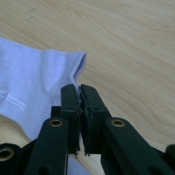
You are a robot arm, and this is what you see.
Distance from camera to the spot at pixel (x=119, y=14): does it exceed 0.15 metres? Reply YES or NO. YES
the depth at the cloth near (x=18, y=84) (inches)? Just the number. 6.4
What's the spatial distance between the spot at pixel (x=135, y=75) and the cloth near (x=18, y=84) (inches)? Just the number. 6.0
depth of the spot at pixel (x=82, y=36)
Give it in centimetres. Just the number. 27.2
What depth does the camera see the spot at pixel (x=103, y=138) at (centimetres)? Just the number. 7.6
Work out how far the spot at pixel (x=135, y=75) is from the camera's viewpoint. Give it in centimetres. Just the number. 22.8
